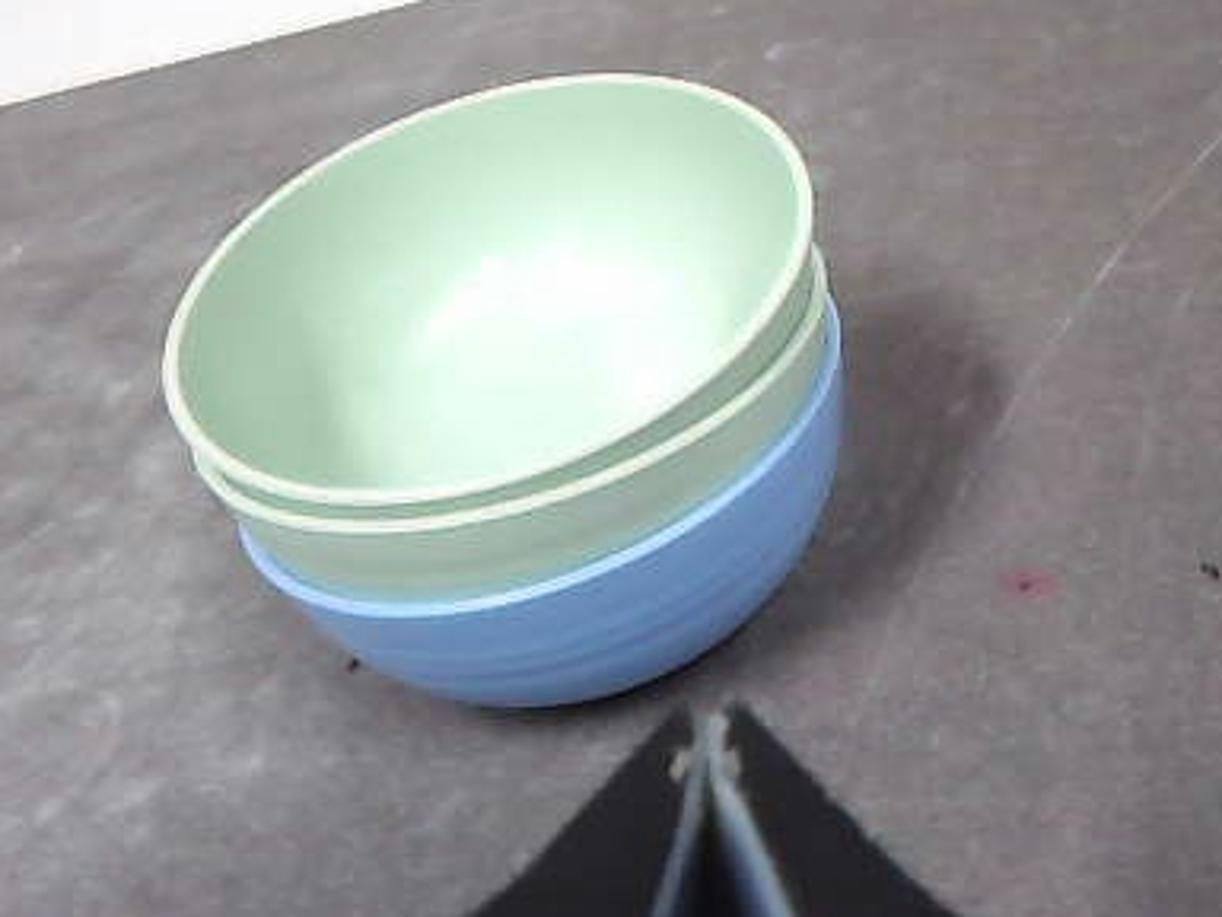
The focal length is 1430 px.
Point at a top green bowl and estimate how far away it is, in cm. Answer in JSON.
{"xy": [533, 278], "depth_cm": 35.6}
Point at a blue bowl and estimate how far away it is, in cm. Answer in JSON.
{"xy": [603, 628], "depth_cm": 26.7}
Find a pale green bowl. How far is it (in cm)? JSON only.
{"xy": [482, 549], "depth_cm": 25.1}
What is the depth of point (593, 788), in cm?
29.4
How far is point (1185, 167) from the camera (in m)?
0.419
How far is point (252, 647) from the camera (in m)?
0.362
